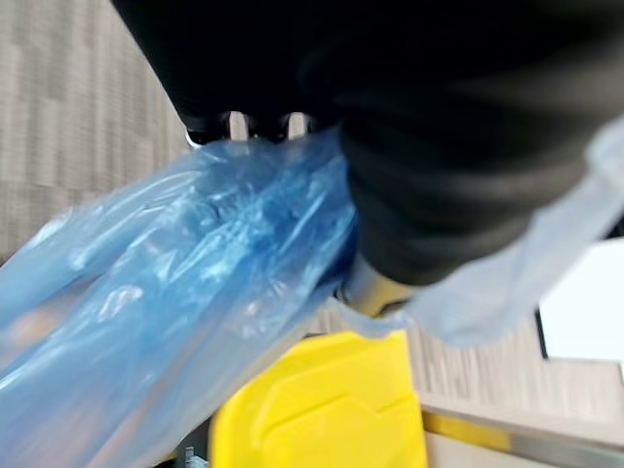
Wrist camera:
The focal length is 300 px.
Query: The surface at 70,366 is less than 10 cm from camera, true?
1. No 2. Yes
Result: 2.
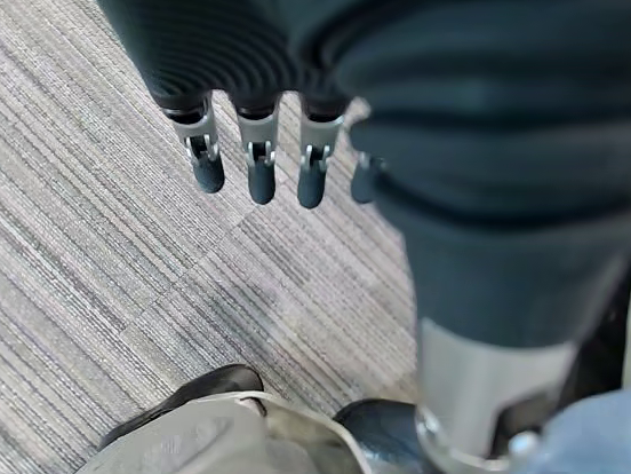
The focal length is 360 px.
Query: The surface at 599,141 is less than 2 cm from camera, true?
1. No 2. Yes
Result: 1.
